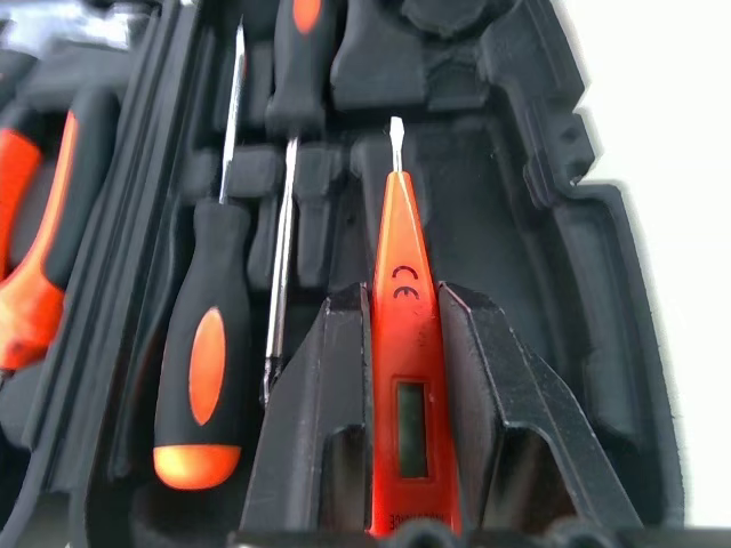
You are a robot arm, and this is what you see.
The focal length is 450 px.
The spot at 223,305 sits 12.7 centimetres from the camera.
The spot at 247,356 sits 12.4 centimetres from the camera.
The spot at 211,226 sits 13.8 centimetres from the camera.
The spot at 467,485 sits 7.1 centimetres from the camera.
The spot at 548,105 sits 14.5 centimetres from the camera.
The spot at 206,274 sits 13.0 centimetres from the camera.
